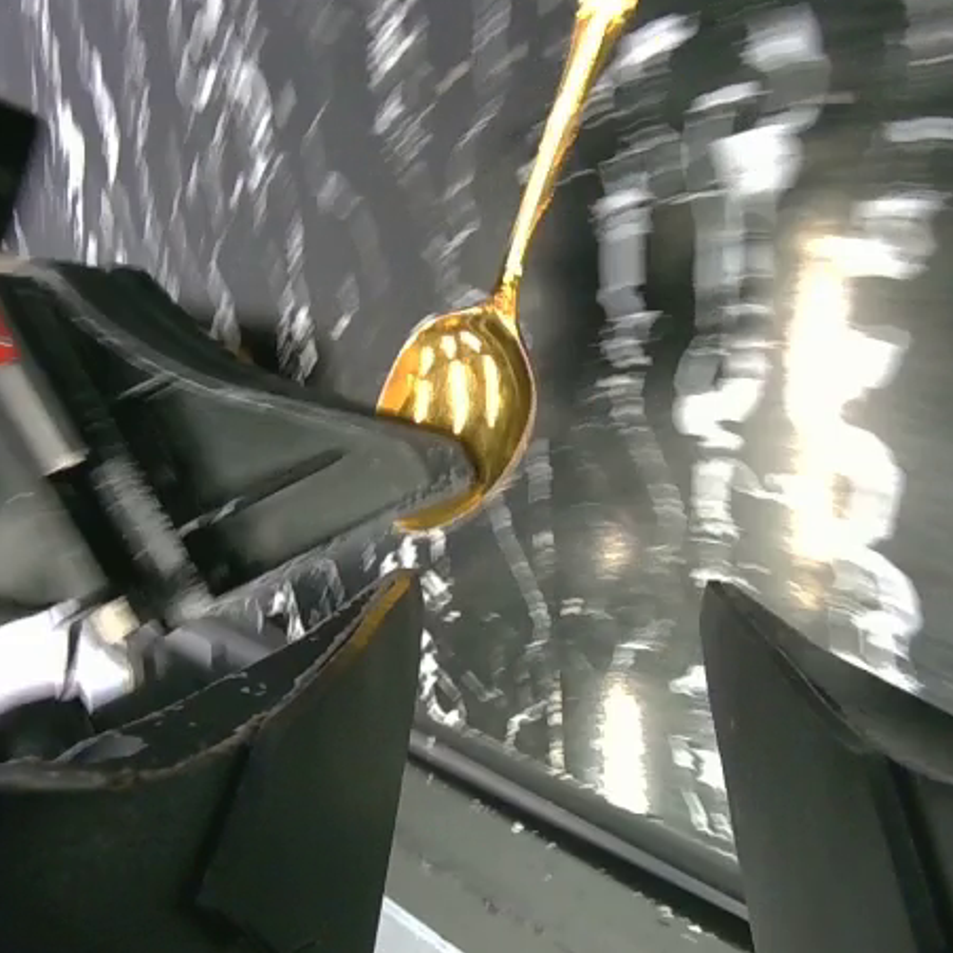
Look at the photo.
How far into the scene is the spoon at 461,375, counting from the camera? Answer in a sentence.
That's 8.8in.
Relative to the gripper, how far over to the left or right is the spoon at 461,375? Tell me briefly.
1.0in left.
